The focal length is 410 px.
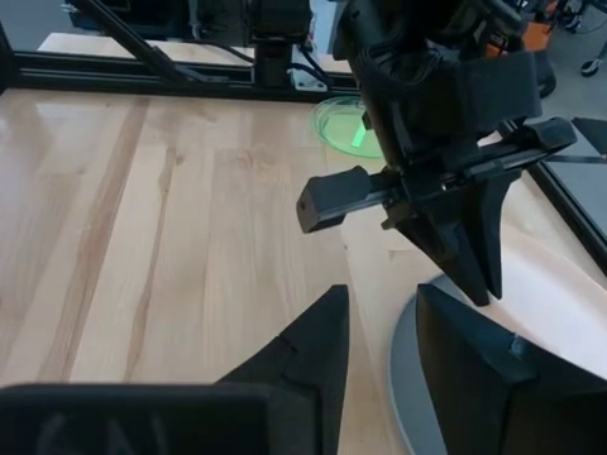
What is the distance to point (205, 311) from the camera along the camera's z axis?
0.37m

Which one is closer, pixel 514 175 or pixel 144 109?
pixel 514 175

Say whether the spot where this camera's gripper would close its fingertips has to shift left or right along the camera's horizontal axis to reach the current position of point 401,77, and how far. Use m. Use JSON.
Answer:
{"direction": "right", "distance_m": 0.036}

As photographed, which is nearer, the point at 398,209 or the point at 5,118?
the point at 398,209

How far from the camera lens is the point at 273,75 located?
61.7 cm

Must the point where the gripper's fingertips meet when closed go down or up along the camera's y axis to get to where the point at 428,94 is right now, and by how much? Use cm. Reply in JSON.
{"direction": "up", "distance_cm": 9.0}

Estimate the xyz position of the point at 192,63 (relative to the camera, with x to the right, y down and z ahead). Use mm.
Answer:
(-170, -255, 657)

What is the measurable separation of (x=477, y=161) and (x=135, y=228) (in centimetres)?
33.4

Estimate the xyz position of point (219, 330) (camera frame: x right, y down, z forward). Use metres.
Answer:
(-0.070, 0.087, 0.354)

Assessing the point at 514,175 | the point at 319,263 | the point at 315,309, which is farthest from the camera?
the point at 319,263

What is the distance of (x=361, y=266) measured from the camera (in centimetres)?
41.5

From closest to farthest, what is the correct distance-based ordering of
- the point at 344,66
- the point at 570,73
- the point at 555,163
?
the point at 344,66 → the point at 555,163 → the point at 570,73

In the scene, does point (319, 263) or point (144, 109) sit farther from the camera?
point (144, 109)

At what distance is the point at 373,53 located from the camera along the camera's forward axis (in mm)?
244

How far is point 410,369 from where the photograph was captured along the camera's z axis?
0.33 m

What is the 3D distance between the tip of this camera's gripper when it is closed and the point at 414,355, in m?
0.26

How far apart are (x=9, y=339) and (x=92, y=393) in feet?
1.22

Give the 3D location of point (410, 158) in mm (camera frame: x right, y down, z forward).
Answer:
(63, -40, 235)

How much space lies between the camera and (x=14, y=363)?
0.32 m

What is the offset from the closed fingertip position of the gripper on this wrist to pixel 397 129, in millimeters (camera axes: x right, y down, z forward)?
(35, -77, 128)

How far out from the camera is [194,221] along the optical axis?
44.1 cm

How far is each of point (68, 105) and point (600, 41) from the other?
476.0cm

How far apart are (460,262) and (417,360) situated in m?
0.14

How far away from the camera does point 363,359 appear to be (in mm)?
343

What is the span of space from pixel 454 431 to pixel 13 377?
1.137 feet

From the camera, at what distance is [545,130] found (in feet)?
0.80
